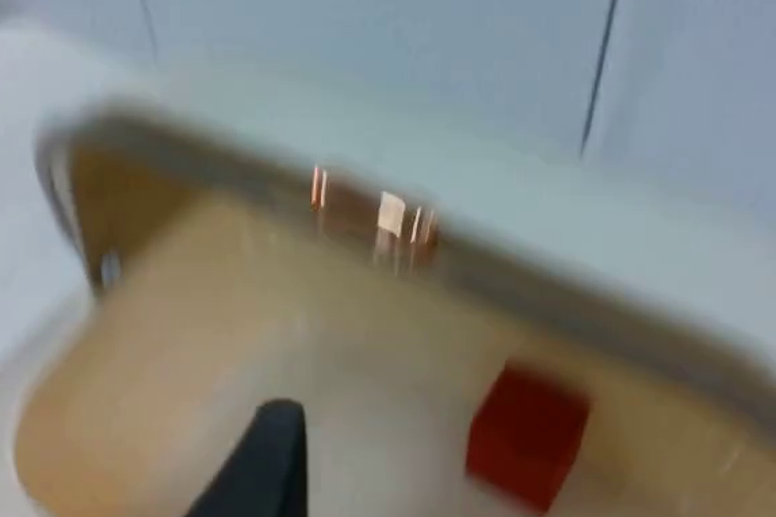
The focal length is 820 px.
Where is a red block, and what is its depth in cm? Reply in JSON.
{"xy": [530, 421], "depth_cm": 42.9}
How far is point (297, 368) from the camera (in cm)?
51.8
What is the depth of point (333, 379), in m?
0.511
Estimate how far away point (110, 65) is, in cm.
79.3
